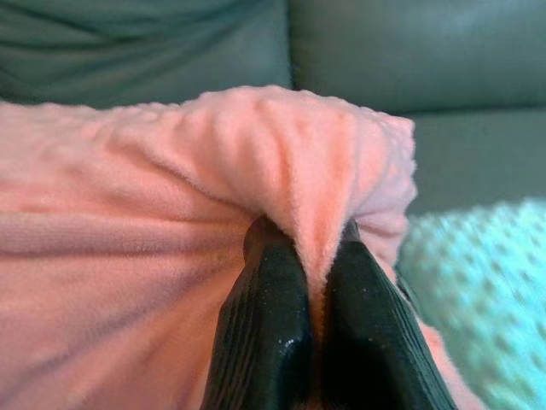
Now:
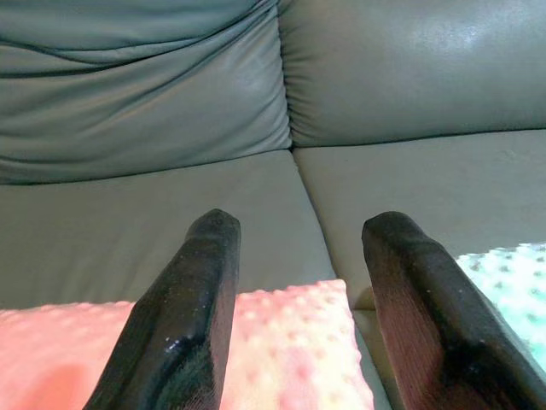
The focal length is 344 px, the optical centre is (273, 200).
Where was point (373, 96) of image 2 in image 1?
[371, 76]
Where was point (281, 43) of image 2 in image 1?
[289, 24]
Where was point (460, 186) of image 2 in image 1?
[442, 160]
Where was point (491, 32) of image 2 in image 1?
[483, 18]
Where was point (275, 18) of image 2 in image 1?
[282, 2]
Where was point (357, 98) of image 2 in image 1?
[356, 78]
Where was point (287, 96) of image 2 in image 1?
[292, 73]
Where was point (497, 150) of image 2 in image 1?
[481, 129]
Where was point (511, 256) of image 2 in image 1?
[470, 216]
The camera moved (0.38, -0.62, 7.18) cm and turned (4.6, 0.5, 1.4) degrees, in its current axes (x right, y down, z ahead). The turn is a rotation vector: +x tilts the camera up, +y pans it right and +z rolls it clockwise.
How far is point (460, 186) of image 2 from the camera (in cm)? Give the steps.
Same point in image 1: (442, 160)
Lens distortion: small
With the camera's turn undone = (442, 160) rotated by (-4.6, -0.5, -1.4) degrees = (437, 184)
Disparity in x = 437 - 460 = -23 px
Pixels from centre = 437 - 273 = 164 px
Depth = (focal length * move right - pixels from centre * move ahead) / disparity = (344 * 0.38 - 164 * 7.18) / (-23) = (130.72 - 1177.52) / (-23) = -1046.8 / (-23) = 45.5 cm
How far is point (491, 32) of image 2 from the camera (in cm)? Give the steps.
Same point in image 1: (483, 18)
Lens distortion: small
With the camera's turn undone = (483, 18) rotated by (-4.6, -0.5, -1.4) degrees = (467, 48)
Disparity in x = 467 - 491 = -24 px
Pixels from centre = 467 - 273 = 194 px
Depth = (focal length * move right - pixels from centre * move ahead) / disparity = (344 * 0.38 - 194 * 7.18) / (-24) = (130.72 - 1392.92) / (-24) = -1262.2 / (-24) = 52.6 cm
